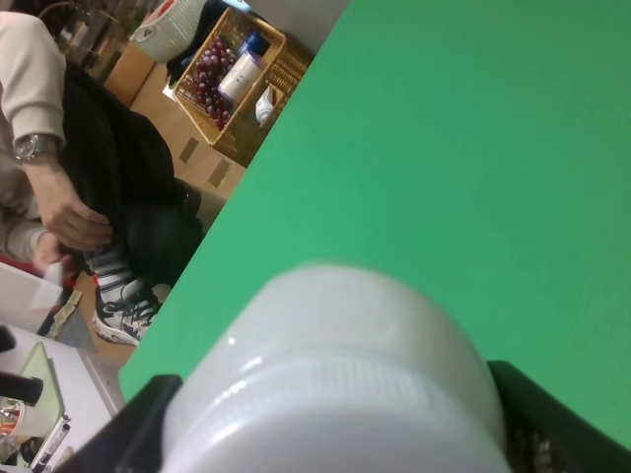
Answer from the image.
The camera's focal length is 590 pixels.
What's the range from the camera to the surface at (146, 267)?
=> 1025 millimeters.
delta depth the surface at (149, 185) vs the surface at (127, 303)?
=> 308 millimeters.
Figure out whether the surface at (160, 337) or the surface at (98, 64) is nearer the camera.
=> The surface at (160, 337).
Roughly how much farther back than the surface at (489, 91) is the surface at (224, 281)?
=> 164 millimeters.
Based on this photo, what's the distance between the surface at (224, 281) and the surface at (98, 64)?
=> 2961 millimeters.
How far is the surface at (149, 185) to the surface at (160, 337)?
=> 566 millimeters.
